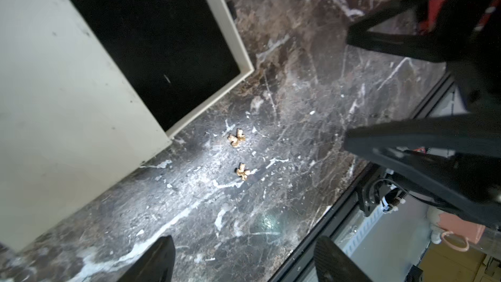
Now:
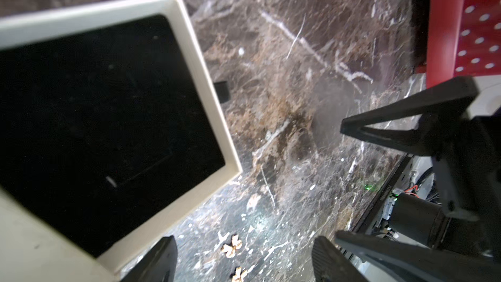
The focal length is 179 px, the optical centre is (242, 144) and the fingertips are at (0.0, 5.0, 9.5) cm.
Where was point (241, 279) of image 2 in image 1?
[245, 175]
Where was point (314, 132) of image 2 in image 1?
[313, 56]
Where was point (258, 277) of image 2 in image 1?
[260, 183]
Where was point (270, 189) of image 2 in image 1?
[272, 97]
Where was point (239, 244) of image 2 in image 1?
[243, 138]
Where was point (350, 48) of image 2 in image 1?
out of view
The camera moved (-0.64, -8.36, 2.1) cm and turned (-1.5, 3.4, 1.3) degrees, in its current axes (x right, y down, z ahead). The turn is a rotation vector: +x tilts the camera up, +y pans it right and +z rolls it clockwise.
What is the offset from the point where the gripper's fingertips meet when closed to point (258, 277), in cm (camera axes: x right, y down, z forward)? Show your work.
Same point in image 1: (260, 183)
Lens distortion: small
Without the rotation = (260, 183) rotated by (1.5, -3.4, -1.3) degrees = (250, 178)
Shift in y = 178 - 277 = -99 px
Pixels from centre = 178 - 144 = 34 px
Depth = (focal length * move down - pixels from centre * move ahead) / shift = (179 * (-8.36) - 34 * 2.1) / (-99) = (-1496.44 - 71.4) / (-99) = -1567.84 / (-99) = 15.8 cm
Right of the camera ~ 1.3 cm
Down from the camera ~ 10.9 cm
From the fingertips = (right, down, depth) - fingertips = (1.3, 10.9, 15.8) - (0.0, 5.0, 9.5) = (1.3, 5.9, 6.3) cm
Is that point where the fingertips would close? no
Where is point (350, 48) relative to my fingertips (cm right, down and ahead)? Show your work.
Same point in image 1: out of view, so can't triangulate
Estimated depth ~ 17.6 cm
Right of the camera ~ 10.5 cm
Down from the camera ~ -8.8 cm
From the fingertips = (right, down, depth) - fingertips = (10.5, -8.8, 17.6) - (0.0, 5.0, 9.5) = (10.5, -13.8, 8.1) cm
Is that point where the fingertips would close? no
